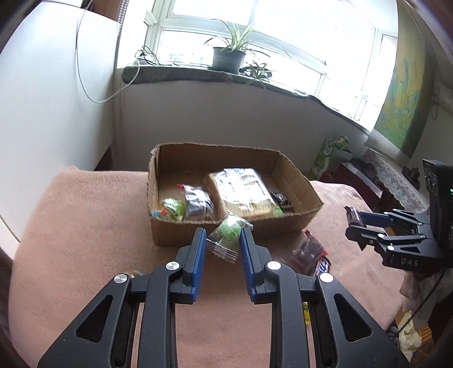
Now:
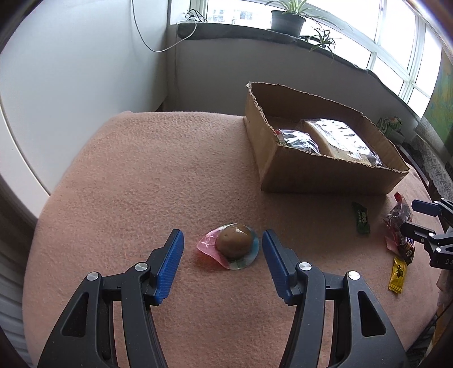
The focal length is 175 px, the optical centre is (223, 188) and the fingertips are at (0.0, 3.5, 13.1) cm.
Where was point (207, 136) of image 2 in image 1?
[124, 196]
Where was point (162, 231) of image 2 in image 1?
[89, 274]
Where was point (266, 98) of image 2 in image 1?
[175, 157]
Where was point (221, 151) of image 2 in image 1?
[132, 211]
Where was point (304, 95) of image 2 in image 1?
[211, 148]
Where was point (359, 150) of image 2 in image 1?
[254, 199]
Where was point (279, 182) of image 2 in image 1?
[164, 240]
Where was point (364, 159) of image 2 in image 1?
[256, 208]
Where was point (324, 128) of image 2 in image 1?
[224, 180]
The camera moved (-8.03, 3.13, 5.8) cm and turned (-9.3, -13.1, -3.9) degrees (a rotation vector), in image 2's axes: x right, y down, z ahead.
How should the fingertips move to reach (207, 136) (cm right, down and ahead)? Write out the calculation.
In image 1: (124, 196)
Lens distortion: too large to triangulate
Depth ≈ 23.0 cm
Right of the camera ≈ -2.2 cm
Down from the camera ≈ -7.2 cm
From the fingertips = (right, down, depth) − fingertips = (-2.2, -7.2, 23.0) − (0.0, 3.5, 13.1) = (-2.2, -10.7, 9.9) cm
Would the fingertips close on that exact spot? no
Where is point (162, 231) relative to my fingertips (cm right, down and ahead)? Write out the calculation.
In image 1: (89, 274)
Lens distortion: too large to triangulate
Depth ≈ 13.7 cm
Right of the camera ≈ -5.1 cm
Down from the camera ≈ 3.6 cm
From the fingertips = (right, down, depth) − fingertips = (-5.1, 3.6, 13.7) − (0.0, 3.5, 13.1) = (-5.1, 0.1, 0.6) cm
Would the fingertips close on that exact spot? no
